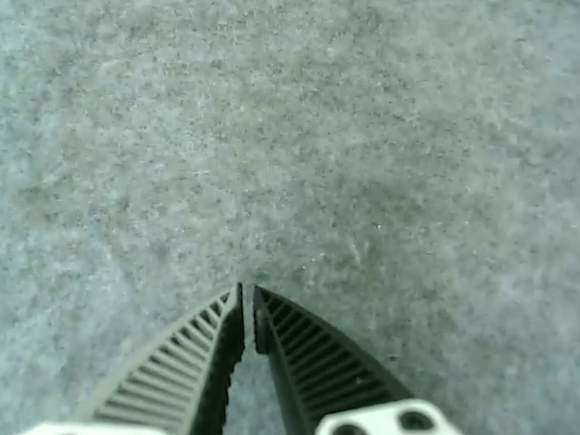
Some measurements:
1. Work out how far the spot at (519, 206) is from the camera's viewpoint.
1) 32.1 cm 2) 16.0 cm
2
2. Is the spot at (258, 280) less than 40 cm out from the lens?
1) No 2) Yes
2
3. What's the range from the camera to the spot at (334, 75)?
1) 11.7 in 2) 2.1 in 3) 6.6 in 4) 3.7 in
3
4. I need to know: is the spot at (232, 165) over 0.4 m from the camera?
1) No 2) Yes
1
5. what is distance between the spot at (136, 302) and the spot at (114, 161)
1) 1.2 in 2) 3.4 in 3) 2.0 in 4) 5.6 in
3
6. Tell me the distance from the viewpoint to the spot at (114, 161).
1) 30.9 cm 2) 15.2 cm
2
